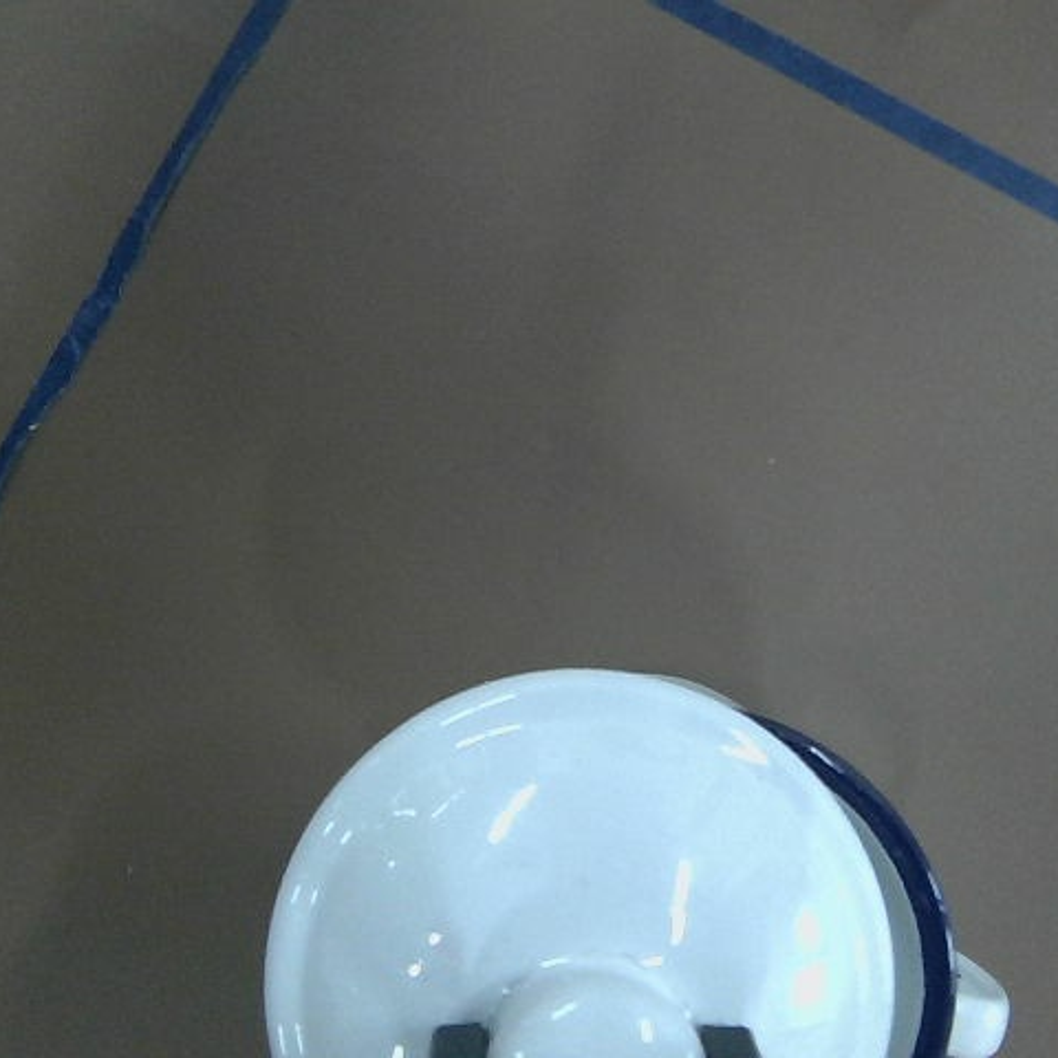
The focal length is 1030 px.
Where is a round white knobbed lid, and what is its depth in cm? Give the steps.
Position in the image: (556, 920)
Edge pixels: (289, 864), (871, 864)
Span in pixels = 871 - 289 = 582 px
Real span: about 9.9 cm
Distance from the camera = focal length * real span / span in pixels = 1030 * 9.9 / 582 = 17.5 cm
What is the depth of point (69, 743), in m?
0.30
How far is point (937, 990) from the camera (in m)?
0.20
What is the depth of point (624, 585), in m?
0.30
